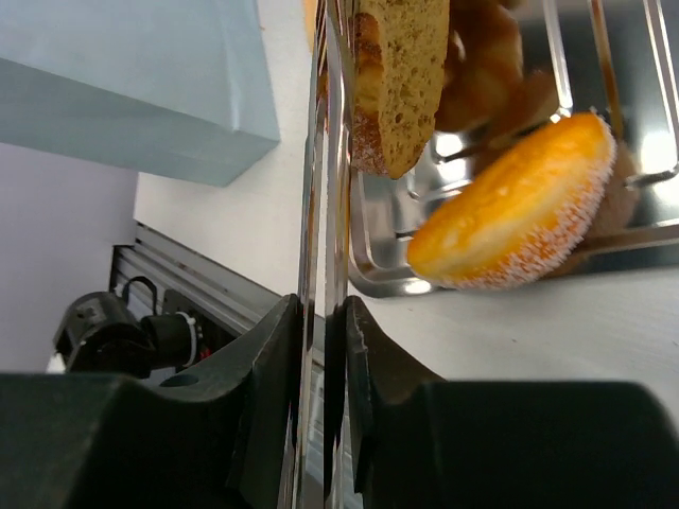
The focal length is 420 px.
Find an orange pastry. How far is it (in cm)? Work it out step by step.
Location: (515, 223)
Edge pixels: (440, 284), (614, 141)
Size in the image = √((614 - 440)² + (284 - 141)²) = 225 px
Actual size ≈ 10.2 cm
Depth = focal length × actual size / size in the image = 420 × 10.2 / 225 = 19.0 cm
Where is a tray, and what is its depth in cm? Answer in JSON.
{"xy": [569, 34], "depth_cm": 22.9}
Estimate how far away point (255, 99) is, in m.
0.398
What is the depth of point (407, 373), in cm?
8.0
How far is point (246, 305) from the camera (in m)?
0.468
